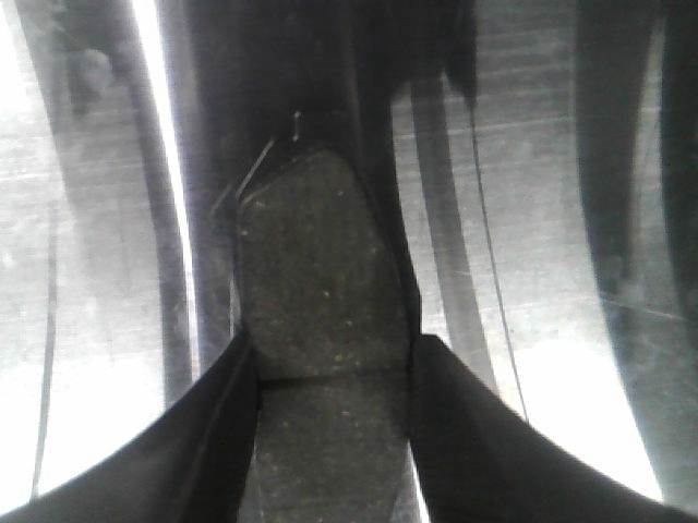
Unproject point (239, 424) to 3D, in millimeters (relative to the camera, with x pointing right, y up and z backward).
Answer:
(-16, -31, -92)

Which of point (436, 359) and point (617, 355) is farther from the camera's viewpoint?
point (617, 355)

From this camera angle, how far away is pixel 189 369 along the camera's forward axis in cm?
13.2

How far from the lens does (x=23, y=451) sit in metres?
0.134

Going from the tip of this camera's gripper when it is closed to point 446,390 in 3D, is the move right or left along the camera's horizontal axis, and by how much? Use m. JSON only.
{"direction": "right", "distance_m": 0.019}

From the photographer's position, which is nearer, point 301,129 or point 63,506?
point 63,506

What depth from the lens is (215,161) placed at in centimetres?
12.1

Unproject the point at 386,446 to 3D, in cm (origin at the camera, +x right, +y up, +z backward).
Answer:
(1.1, -4.5, -11.8)

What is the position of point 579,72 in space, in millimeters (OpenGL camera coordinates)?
(55, 38, -124)

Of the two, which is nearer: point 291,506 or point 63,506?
point 63,506

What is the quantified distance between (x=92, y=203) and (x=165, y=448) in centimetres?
6.7

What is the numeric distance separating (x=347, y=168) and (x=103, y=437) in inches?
3.54

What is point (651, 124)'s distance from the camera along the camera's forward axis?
0.127 m

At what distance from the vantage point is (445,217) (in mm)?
129

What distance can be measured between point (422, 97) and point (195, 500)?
0.092 meters

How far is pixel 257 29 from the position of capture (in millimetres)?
114

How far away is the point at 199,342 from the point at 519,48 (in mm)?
100

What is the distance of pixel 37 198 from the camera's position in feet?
0.395

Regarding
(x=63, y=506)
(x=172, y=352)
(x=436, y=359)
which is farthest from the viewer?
(x=172, y=352)

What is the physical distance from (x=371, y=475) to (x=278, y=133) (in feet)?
0.255

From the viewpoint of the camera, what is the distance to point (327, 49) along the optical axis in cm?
11.6

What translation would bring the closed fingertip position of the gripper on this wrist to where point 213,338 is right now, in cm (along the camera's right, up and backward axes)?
(-3.0, 0.6, -1.0)

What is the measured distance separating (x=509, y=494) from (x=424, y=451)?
0.043m

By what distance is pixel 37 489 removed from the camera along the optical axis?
141 mm

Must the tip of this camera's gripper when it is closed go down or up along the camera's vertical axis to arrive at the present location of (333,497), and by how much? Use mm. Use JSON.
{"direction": "down", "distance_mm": 26}

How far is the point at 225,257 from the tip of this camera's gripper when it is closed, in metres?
0.037

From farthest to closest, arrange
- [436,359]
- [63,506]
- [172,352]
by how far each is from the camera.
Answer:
1. [172,352]
2. [436,359]
3. [63,506]
